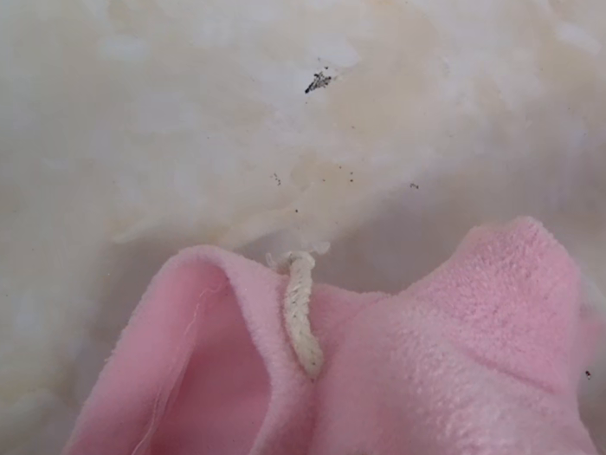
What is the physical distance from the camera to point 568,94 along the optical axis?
26.6 cm

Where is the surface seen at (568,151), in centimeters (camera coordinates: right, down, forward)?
(12.3, -3.4, 25.1)

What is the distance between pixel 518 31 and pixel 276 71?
4.84 inches

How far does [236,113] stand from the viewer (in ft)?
0.816

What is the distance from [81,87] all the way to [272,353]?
0.146 meters

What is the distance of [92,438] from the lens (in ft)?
0.536

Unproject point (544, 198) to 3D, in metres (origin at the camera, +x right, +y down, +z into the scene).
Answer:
(0.105, -0.012, 0.238)

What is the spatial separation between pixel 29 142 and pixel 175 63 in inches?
2.28

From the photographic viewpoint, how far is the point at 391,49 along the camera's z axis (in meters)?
0.269

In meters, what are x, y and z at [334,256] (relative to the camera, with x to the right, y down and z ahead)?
(0.014, 0.010, 0.223)

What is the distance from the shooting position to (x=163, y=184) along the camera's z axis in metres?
0.233

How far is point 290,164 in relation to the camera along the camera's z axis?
239 millimetres

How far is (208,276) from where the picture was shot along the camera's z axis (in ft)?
0.536

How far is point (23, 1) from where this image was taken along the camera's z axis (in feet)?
0.871

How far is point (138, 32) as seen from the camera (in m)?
0.263

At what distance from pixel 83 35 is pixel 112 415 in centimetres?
15.2
